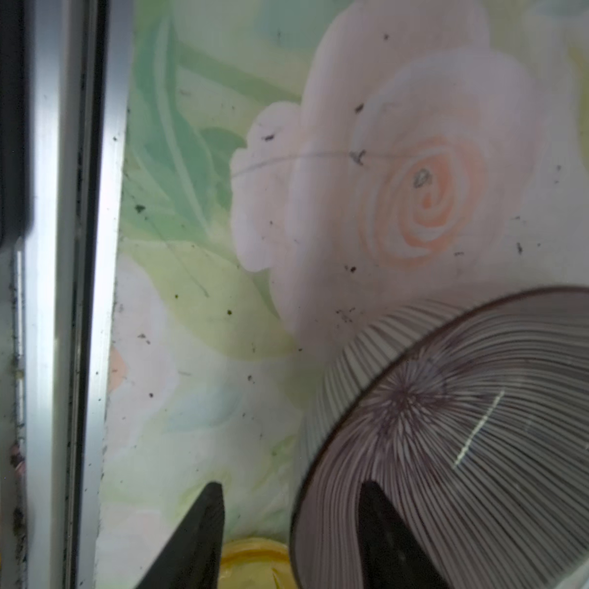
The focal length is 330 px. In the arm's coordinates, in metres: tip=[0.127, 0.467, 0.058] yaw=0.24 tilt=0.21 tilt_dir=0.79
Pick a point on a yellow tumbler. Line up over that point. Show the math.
Yellow tumbler: at (253, 556)
Spot straight below the gripper: (268, 408)
Error right in the picture ≈ -0.009 m
Error up in the picture ≈ -0.075 m
Picture right, in the arm's axes = (cos(yaw), sin(yaw)) = (cos(0.24), sin(0.24)) = (0.971, 0.238)
Picture up, in the arm's axes = (-sin(yaw), cos(yaw)) = (-0.238, 0.971)
Move = error right × picture right + error up × picture up = -0.009 × (0.971, 0.238) + (-0.075) × (-0.238, 0.971) = (0.009, -0.075) m
Goal = tip + move = (0.127, 0.467) + (0.009, -0.075) = (0.136, 0.392) m
Distance to move = √(0.009² + (-0.075)²) = 0.076 m
Lined up before moving (within 0.02 m)? 0.076 ≥ 0.02, so no
